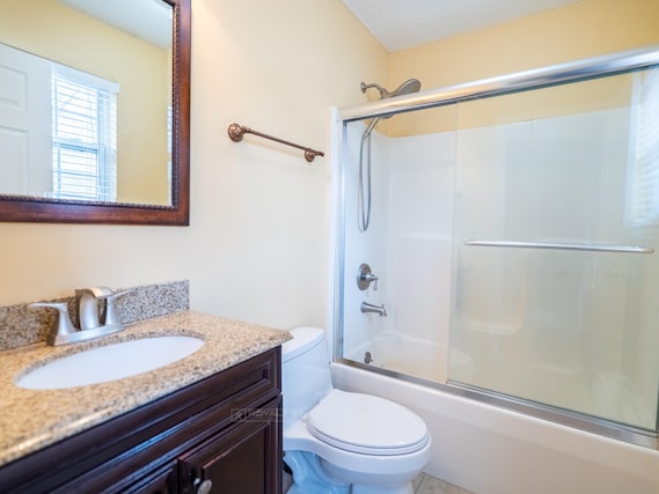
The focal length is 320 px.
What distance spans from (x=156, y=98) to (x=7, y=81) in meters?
0.36

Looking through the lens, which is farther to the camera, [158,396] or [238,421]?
[238,421]

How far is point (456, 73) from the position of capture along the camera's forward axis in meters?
2.25

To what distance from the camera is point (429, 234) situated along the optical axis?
2.37 metres

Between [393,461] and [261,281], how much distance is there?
867 mm

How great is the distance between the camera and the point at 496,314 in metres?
2.08

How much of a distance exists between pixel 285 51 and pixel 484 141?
1356 millimetres

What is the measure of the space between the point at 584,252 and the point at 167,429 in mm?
2130

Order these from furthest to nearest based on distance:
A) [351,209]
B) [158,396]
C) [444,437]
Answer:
[351,209] > [444,437] > [158,396]

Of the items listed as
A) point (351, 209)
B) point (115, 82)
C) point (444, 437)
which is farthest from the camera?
point (351, 209)

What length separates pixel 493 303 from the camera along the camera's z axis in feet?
6.87

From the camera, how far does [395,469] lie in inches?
44.2

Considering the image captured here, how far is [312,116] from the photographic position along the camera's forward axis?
173 centimetres

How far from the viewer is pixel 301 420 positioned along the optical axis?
136 centimetres

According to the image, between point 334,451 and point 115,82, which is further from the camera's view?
point 334,451

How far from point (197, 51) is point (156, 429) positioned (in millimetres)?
1185

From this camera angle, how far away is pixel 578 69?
49.8 inches

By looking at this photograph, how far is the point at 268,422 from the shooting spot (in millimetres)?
907

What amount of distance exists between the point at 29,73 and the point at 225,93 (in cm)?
58

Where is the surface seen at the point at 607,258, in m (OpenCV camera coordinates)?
(1.52, 0.06, 1.71)

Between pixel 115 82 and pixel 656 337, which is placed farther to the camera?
pixel 656 337

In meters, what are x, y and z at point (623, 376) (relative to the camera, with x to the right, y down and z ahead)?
(1.48, 0.65, 1.57)

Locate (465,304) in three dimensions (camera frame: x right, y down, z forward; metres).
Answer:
(0.92, 0.39, 2.15)
